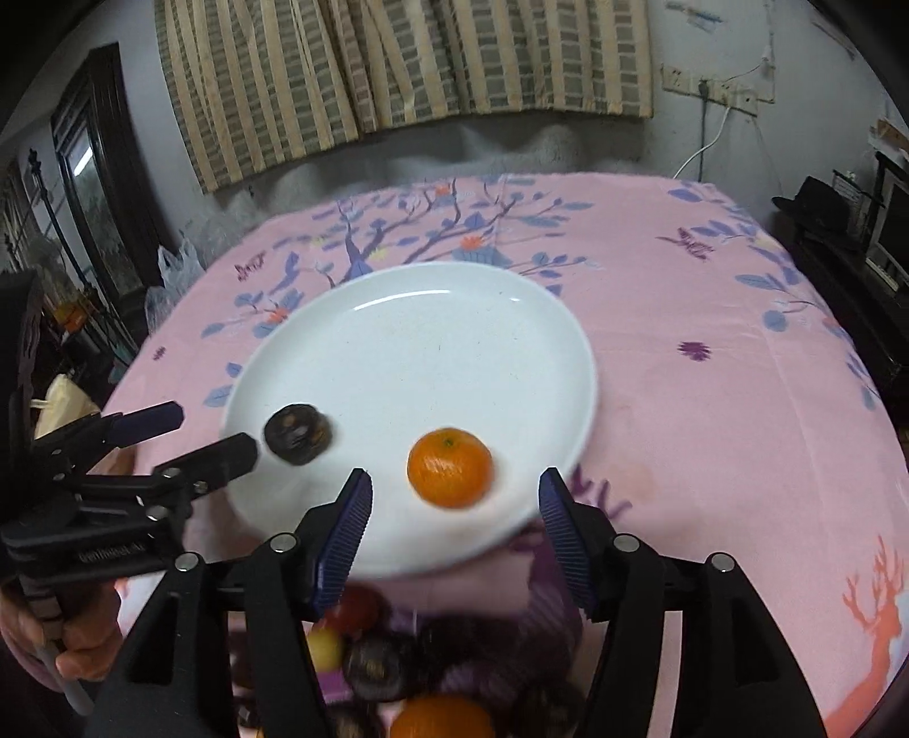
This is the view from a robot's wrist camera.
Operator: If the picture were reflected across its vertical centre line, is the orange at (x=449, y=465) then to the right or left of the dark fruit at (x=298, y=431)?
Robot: left
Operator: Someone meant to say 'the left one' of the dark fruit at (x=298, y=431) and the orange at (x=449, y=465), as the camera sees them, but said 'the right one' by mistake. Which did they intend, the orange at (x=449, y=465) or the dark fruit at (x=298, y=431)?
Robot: the dark fruit
